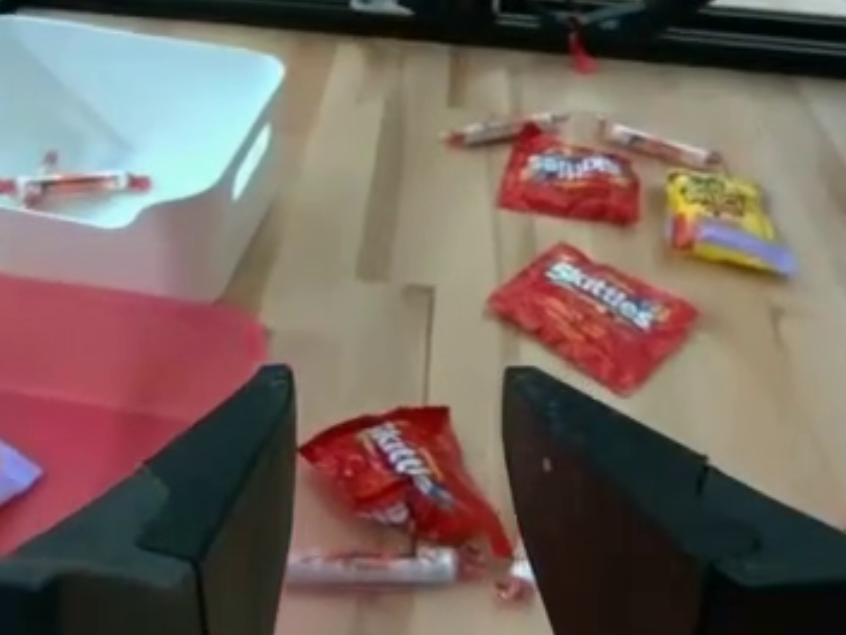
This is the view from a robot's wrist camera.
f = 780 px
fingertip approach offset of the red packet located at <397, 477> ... 6.4 in
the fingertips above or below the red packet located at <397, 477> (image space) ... above
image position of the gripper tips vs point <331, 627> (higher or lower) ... higher
